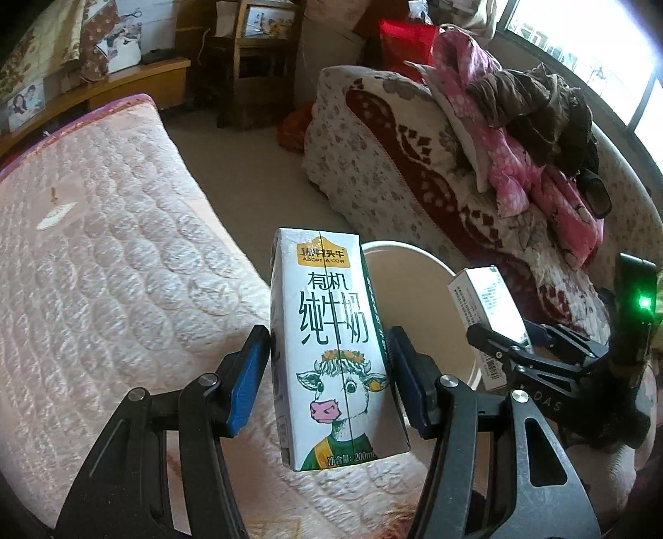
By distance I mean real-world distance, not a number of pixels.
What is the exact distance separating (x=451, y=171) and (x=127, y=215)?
0.623 meters

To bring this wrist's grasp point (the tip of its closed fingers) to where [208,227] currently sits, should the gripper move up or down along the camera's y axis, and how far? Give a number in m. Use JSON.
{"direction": "up", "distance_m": 0.075}

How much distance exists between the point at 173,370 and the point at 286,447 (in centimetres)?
11.0

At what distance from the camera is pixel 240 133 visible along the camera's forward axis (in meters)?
1.146

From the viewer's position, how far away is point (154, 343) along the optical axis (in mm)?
147

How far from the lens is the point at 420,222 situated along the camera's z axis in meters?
0.608

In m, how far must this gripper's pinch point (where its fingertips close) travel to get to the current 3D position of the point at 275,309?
0.033

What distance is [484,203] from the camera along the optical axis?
489 millimetres

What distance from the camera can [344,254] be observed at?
0.415ft

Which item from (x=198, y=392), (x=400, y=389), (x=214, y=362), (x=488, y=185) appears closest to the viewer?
(x=198, y=392)

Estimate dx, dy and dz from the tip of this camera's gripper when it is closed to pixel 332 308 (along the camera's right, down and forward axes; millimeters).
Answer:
(2, -19, -22)

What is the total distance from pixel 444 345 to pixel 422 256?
16.7 centimetres

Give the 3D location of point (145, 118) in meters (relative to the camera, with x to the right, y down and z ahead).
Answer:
(-0.336, -0.280, 0.316)

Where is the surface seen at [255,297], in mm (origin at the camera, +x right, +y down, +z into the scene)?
(-56, 20, 191)

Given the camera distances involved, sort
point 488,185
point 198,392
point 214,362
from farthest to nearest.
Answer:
point 488,185 > point 214,362 > point 198,392

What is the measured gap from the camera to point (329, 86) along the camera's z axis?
634 millimetres

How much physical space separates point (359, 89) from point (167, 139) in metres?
0.496

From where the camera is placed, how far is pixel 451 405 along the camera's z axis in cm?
6.3

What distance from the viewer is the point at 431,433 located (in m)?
0.063

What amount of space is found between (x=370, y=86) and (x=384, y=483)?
0.748m

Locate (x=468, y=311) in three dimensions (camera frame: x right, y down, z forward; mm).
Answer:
(114, 33, 185)

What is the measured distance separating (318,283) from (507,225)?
0.551 m

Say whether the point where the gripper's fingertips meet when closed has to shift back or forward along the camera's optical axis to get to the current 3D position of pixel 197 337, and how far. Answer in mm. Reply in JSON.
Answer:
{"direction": "forward", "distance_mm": 29}

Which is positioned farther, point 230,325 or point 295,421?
point 230,325

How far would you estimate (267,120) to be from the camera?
1.199m

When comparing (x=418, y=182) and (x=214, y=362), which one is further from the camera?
(x=418, y=182)

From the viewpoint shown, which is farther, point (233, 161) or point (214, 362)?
point (233, 161)
